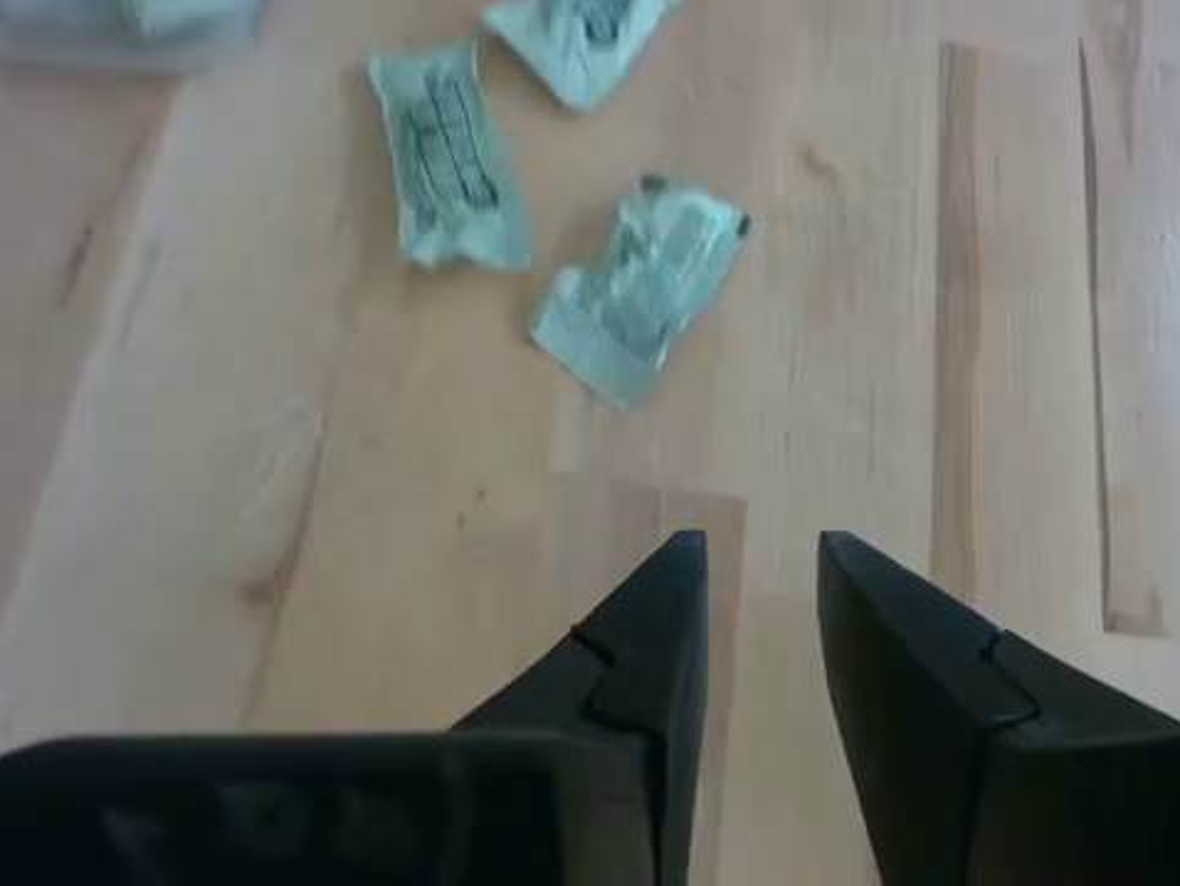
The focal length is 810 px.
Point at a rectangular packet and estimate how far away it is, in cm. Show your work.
Position in the image: (457, 191)
Endpoints: (397, 172), (503, 152)
Span in the image = √((503 - 397)² + (172 - 152)²) = 108 px
Actual span ≈ 2.3 cm
Distance from the camera = focal length × actual span / span in the image = 810 × 2.3 / 108 = 17.2 cm
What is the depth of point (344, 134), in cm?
17.6
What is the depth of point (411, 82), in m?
0.172
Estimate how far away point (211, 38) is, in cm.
17.5
